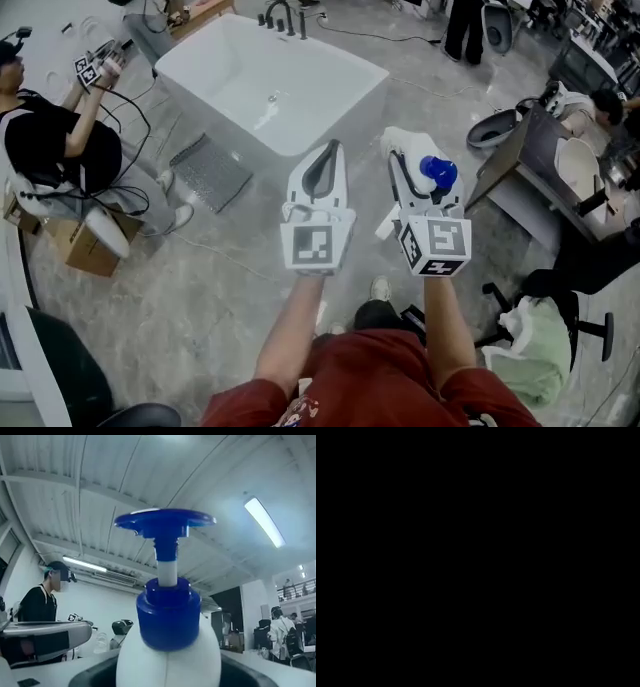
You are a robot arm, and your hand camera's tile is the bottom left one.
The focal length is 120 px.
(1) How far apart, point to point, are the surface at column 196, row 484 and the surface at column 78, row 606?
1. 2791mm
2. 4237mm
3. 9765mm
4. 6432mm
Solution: 2
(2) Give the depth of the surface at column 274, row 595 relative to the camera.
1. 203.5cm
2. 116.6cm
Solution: 1
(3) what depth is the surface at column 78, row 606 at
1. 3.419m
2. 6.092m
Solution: 1
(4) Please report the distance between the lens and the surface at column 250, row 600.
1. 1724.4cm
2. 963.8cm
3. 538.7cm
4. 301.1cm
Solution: 4
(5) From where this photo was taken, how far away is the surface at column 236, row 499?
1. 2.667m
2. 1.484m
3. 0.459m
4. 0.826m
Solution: 2
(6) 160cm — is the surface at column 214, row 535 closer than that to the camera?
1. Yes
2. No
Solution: 2
